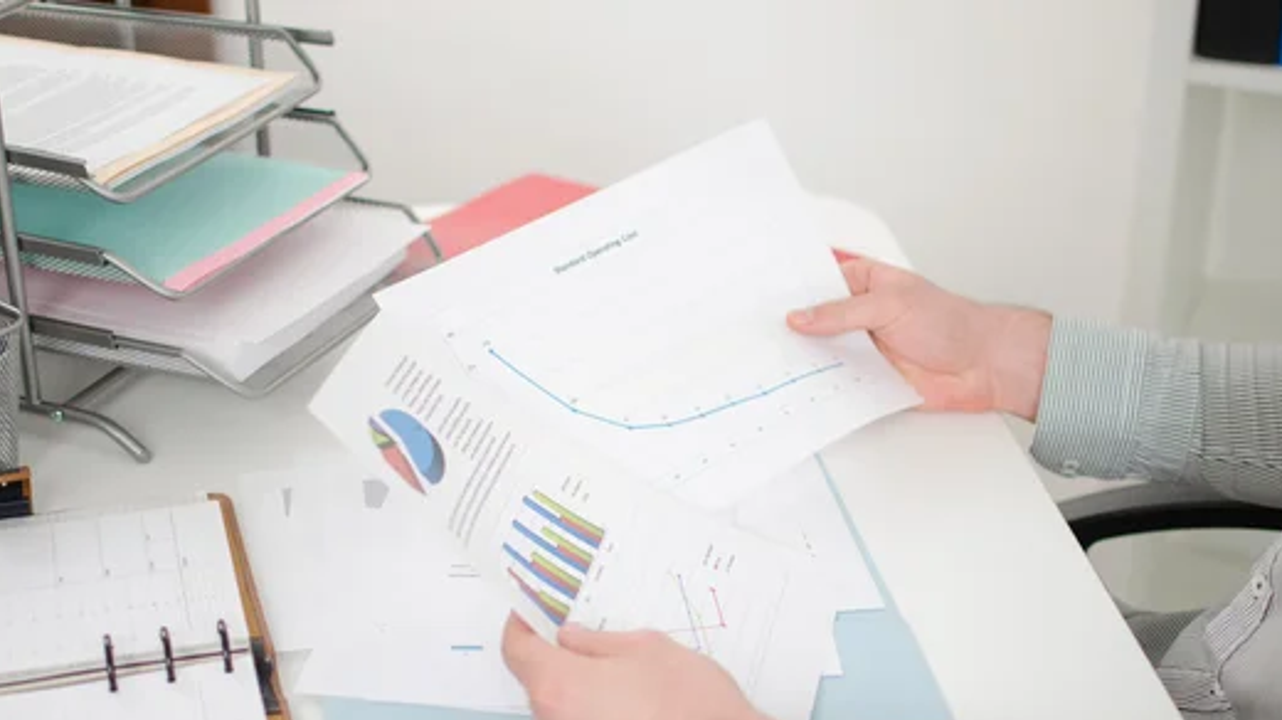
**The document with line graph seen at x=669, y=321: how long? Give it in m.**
0.30 metres.

